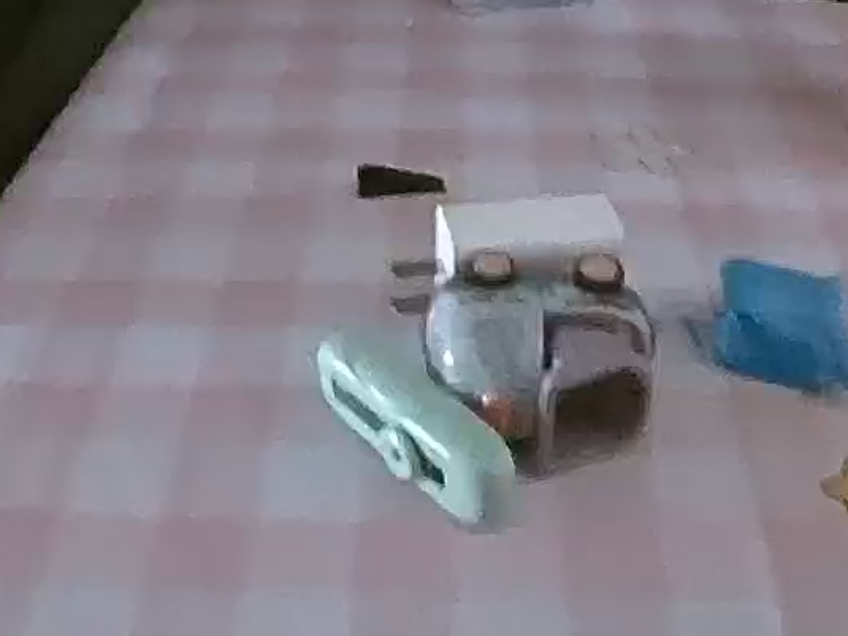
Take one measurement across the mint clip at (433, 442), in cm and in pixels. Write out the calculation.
Real size ≈ 7.0 cm
Edges: (330, 338), (505, 515)
Apparent size = √((505 - 330)² + (515 - 338)²) = 249 px
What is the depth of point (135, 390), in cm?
35.1
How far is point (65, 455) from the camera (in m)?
0.331
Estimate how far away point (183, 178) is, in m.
0.444
